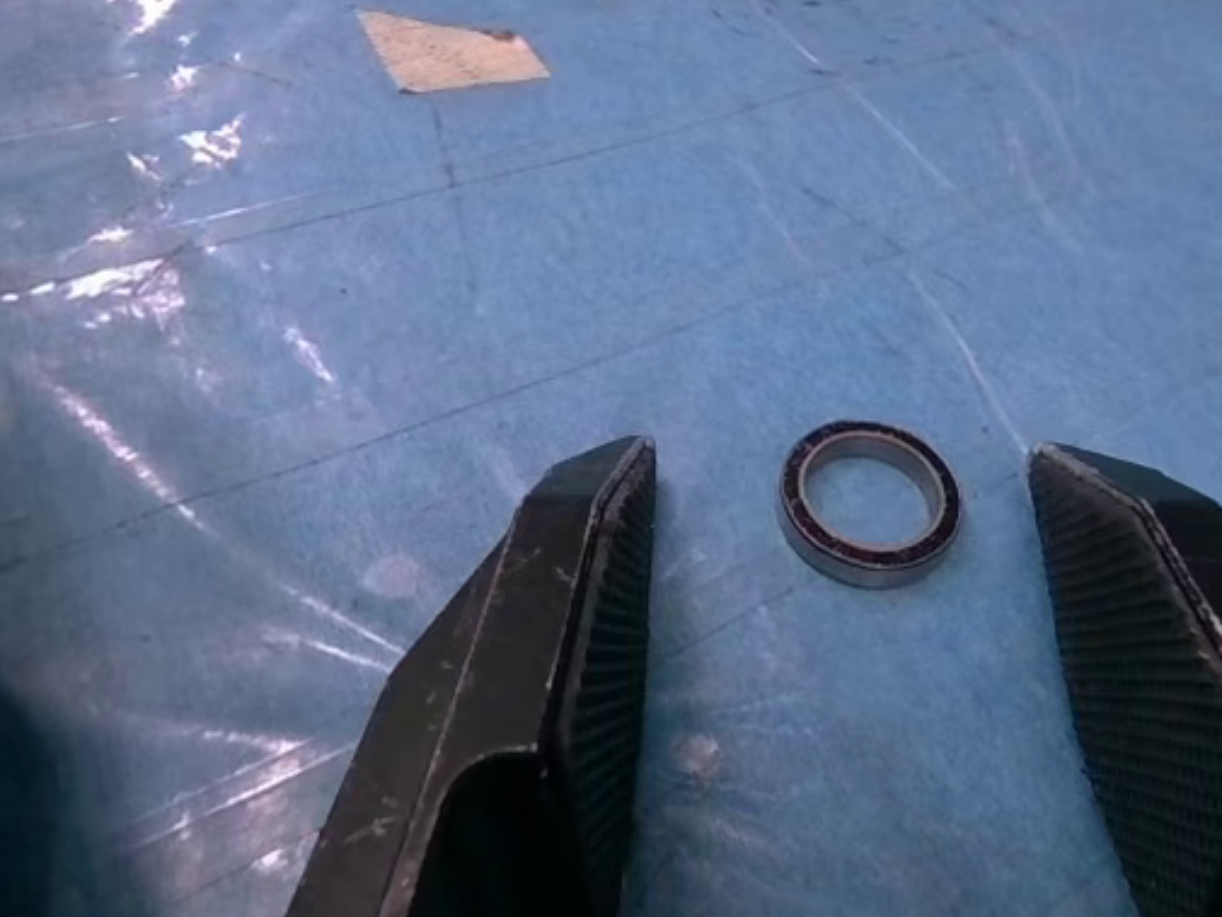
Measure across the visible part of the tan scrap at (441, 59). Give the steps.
True span ≈ 3.0 cm
Edge pixels: (373, 48), (544, 77)
Apparent span = √((544 - 373)² + (77 - 48)²) = 173 px
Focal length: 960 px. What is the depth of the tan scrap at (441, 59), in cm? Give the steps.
Distance from the camera = focal length × true span / apparent span = 960 × 3.0 / 173 = 16.6 cm
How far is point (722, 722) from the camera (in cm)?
8.9
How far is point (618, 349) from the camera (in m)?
0.118
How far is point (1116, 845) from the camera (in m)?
0.083
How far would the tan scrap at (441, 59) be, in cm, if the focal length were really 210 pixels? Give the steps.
Distance from the camera = focal length × true span / apparent span = 210 × 3.0 / 173 = 3.6 cm
